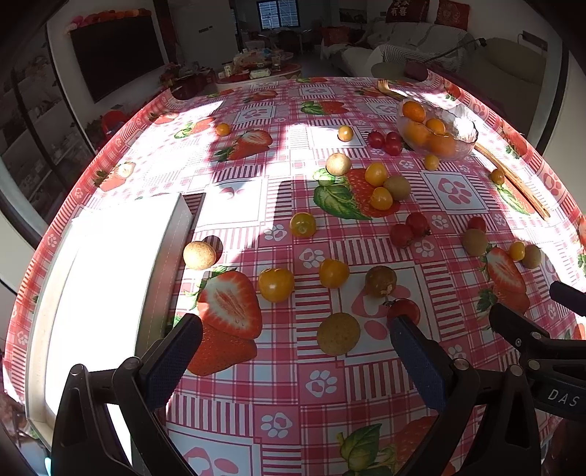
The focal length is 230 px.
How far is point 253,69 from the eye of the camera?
1337 mm

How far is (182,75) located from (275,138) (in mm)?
3739

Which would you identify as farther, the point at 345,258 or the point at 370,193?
the point at 370,193

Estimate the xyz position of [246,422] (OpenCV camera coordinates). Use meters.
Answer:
(-0.031, 0.109, 0.110)

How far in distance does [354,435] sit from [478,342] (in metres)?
0.113

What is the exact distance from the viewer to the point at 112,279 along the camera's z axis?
0.452 feet

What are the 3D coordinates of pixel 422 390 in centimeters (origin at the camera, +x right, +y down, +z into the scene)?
(5.0, 5.5, 6.7)

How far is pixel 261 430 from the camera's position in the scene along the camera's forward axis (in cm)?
10.7

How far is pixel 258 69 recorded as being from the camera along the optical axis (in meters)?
1.328

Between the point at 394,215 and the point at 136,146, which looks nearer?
the point at 394,215

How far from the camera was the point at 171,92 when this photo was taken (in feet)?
6.933

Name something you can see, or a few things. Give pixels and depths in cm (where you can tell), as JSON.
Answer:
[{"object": "red tomato", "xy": [404, 310]}, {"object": "yellow tomato", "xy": [275, 285], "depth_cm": 14.3}, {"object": "tan round fruit", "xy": [338, 333], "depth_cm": 12.0}]

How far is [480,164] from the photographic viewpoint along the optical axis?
236mm

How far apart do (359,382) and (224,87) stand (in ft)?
6.583

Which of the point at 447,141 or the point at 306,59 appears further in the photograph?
the point at 306,59

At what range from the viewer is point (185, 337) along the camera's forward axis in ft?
0.281

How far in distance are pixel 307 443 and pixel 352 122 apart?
389 millimetres

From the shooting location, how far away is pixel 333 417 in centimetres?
10.9
